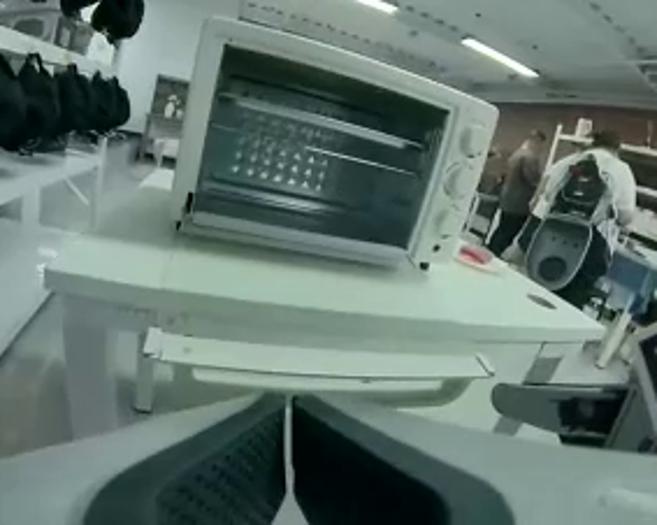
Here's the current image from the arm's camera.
**Measured from the camera, is the point at 66,259 farther than the oven at 321,149? Reply YES or NO.**
NO.

**Check: the point at 73,8 nearer than 41 cm to camera? Reply YES or NO.**
NO.

**what is the distance from camera to the point at 68,40 minus the distance to the point at 309,224
Round it.**
It's 59 cm deeper.

**Estimate how far the point at 309,224 lies from the point at 165,117 in the physical scene. Round it.**
My estimate is 455 cm.

